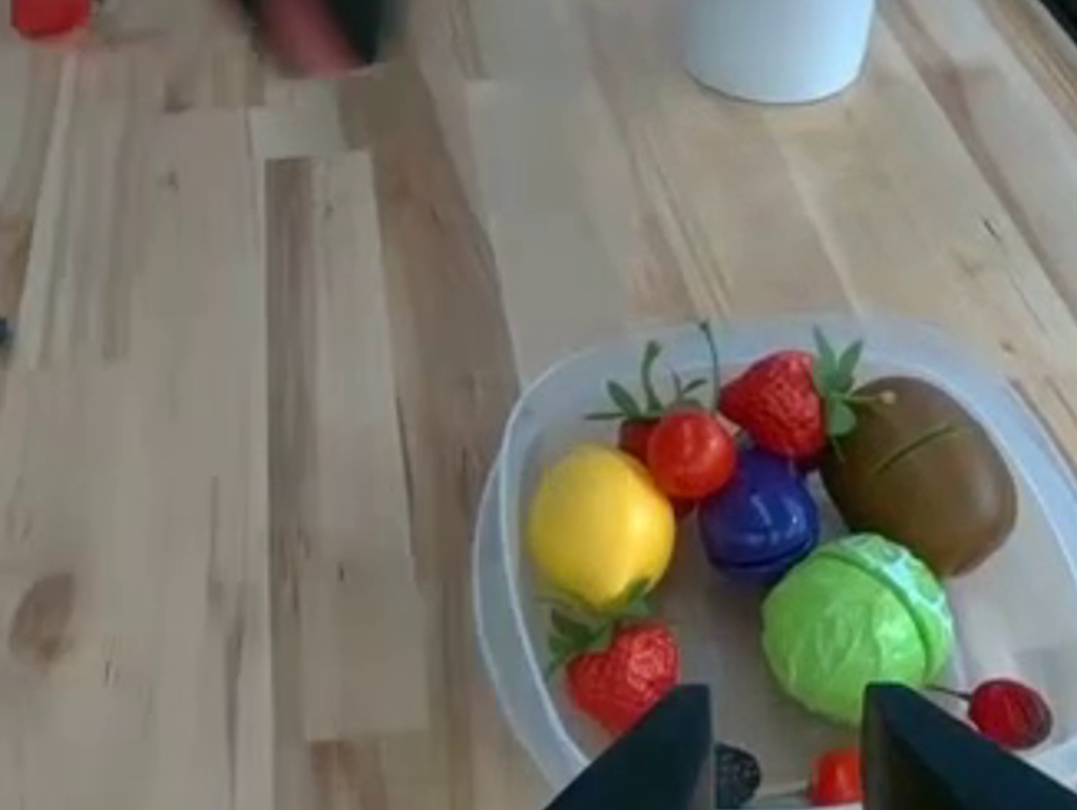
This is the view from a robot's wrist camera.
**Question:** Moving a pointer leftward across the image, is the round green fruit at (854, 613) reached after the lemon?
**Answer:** No

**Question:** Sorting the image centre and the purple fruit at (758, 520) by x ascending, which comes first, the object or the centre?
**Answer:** The centre

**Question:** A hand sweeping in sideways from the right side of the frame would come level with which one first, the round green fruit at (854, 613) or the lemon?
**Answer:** The round green fruit

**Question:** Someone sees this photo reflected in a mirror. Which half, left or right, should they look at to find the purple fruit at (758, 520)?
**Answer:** Left

